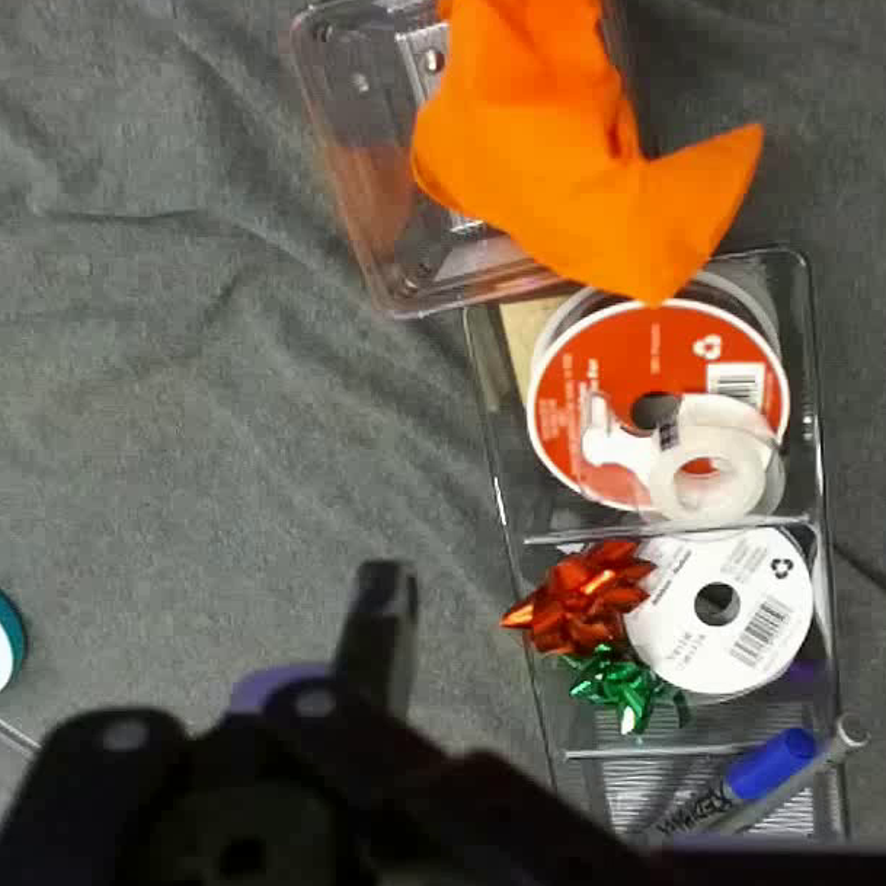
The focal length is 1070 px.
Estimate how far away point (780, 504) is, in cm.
45.6
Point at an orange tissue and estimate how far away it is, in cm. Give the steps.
Pixel: (617, 217)
Edge pixels: (450, 40), (735, 212)
Apparent span = √((735 - 450)² + (212 - 40)²) = 333 px
Actual span ≈ 11.5 cm
Depth = focal length · actual span / apparent span = 1070 · 11.5 / 333 = 37.0 cm
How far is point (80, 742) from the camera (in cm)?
10.5
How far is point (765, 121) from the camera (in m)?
0.41
